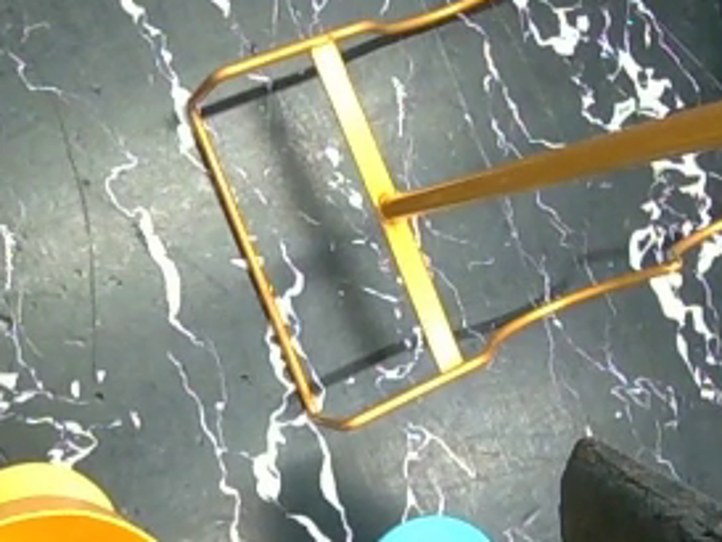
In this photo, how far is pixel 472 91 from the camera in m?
0.499

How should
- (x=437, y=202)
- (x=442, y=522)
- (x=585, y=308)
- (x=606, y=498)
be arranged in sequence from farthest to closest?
(x=585, y=308) > (x=442, y=522) > (x=437, y=202) > (x=606, y=498)

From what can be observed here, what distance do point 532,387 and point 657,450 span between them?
0.073 metres

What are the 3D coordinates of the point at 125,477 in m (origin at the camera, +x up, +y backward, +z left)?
(-0.088, -0.431, 0.100)

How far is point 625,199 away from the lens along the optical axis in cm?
52.1

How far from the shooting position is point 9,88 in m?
0.429

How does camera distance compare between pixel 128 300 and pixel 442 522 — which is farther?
pixel 442 522

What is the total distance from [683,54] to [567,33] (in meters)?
0.065

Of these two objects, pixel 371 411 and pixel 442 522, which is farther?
pixel 442 522

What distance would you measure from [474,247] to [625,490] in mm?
370

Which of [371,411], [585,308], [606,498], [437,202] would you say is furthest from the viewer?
[585,308]

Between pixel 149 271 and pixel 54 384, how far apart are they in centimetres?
6.3

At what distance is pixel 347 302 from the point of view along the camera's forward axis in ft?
1.541

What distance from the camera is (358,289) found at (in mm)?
472

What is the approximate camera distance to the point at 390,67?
1.595ft

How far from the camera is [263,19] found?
1.536ft

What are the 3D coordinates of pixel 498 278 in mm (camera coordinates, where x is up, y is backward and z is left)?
(-4, -495, -63)

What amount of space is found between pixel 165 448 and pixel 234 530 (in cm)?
4.7

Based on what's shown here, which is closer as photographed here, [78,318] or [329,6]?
[78,318]

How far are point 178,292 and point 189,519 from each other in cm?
9.8

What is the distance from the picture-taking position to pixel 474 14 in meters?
0.503

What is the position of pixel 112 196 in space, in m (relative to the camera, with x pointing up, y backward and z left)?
(0.032, -0.439, 0.107)

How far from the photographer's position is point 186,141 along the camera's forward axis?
17.80 inches
